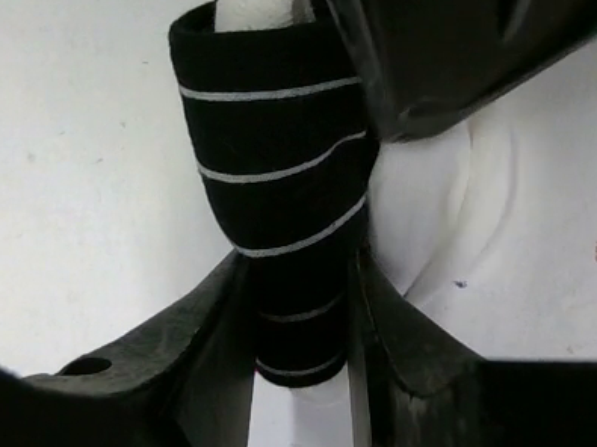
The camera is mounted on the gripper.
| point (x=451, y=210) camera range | 14.9 cm |
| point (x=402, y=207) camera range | 15.0 cm |
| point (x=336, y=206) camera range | 12.0 cm |
